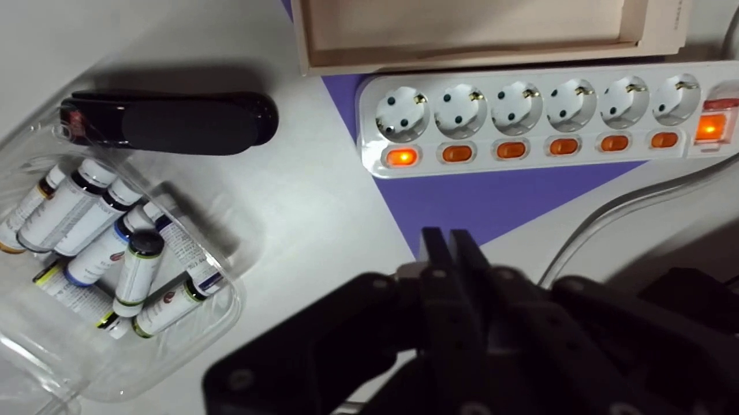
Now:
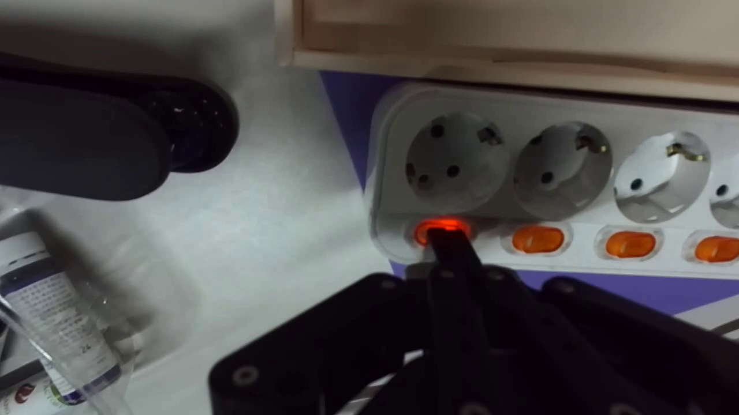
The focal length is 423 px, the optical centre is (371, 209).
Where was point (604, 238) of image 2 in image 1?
[495, 148]
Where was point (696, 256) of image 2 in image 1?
[551, 152]
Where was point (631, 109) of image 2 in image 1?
[492, 73]
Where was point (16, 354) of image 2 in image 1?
[157, 277]
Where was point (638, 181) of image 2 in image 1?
[512, 114]
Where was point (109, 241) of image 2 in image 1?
[209, 196]
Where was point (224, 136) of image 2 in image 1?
[271, 122]
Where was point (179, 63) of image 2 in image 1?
[243, 83]
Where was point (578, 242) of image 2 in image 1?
[480, 153]
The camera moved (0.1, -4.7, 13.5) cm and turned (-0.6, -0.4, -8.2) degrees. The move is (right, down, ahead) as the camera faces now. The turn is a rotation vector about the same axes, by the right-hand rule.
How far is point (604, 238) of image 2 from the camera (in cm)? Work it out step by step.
Same point in image 1: (495, 148)
Lens distortion: small
Without the rotation = (495, 148) rotated by (0.6, 0.4, 8.2) degrees = (506, 162)
Disparity in x = 506 - 604 = -98 px
Pixels from centre = 506 - 371 = 135 px
Depth = (focal length * move right - pixels from centre * move ahead) / disparity = (423 * 0.1 - 135 * 13.5) / (-98) = (42.3 - 1822.5) / (-98) = -1780.2 / (-98) = 18.2 cm
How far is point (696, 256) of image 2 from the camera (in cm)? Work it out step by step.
Same point in image 1: (551, 152)
Lens distortion: small
Without the rotation = (551, 152) rotated by (0.6, 0.4, 8.2) degrees = (561, 174)
Disparity in x = 561 - 696 = -135 px
Pixels from centre = 561 - 371 = 190 px
Depth = (focal length * move right - pixels from centre * move ahead) / disparity = (423 * 0.1 - 190 * 13.5) / (-135) = (42.3 - 2565) / (-135) = -2522.7 / (-135) = 18.7 cm
